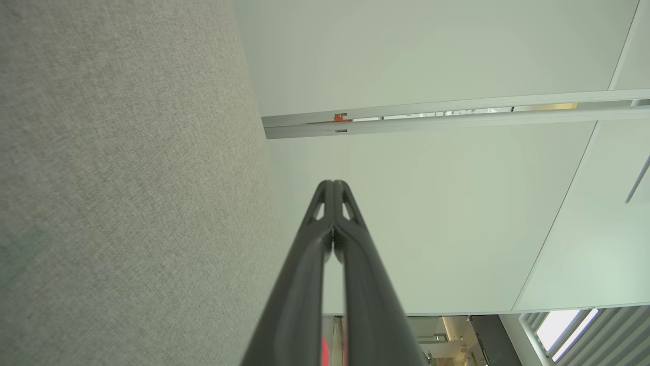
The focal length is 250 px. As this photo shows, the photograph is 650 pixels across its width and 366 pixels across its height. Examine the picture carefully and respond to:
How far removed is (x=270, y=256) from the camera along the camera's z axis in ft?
1.30

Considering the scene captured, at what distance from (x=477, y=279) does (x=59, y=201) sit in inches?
49.72

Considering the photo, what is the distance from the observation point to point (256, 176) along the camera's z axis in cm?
35.8

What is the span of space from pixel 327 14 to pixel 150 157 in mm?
582

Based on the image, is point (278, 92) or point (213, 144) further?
point (278, 92)

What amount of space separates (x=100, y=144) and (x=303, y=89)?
59.5 centimetres

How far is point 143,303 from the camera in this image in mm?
167

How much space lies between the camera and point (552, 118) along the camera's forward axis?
667 millimetres

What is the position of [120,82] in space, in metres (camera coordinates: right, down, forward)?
(-0.134, -0.061, 0.156)

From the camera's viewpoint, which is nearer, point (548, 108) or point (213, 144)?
point (213, 144)

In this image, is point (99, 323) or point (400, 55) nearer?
point (99, 323)

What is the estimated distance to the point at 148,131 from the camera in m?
0.18

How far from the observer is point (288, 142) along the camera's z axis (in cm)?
77.2

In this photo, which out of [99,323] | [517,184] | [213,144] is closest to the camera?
[99,323]

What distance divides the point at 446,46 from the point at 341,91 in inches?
11.09

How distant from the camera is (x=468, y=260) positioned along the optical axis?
38.06 inches

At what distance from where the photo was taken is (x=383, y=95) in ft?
2.23

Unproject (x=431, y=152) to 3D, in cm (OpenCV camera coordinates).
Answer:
(32.6, -6.9, 75.0)

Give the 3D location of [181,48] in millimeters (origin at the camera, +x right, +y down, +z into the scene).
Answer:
(-128, -113, 215)

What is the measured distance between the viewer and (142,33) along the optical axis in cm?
17.5

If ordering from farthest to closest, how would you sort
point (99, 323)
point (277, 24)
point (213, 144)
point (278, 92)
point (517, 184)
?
1. point (517, 184)
2. point (278, 92)
3. point (277, 24)
4. point (213, 144)
5. point (99, 323)

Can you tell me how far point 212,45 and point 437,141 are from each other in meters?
0.66

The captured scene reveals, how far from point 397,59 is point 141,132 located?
0.62 m
